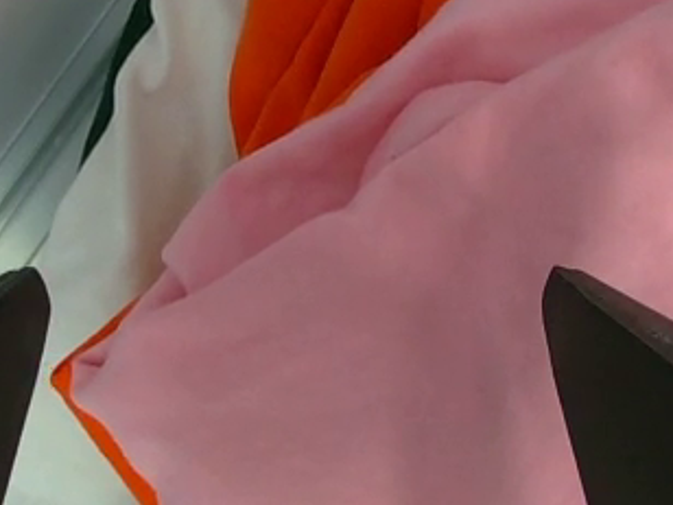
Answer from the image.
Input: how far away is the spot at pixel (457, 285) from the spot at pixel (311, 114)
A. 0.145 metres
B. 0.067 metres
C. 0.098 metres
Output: B
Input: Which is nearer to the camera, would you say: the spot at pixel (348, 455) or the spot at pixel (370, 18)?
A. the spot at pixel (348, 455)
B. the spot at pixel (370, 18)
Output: A
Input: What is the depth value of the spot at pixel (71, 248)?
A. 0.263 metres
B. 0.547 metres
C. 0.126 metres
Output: A
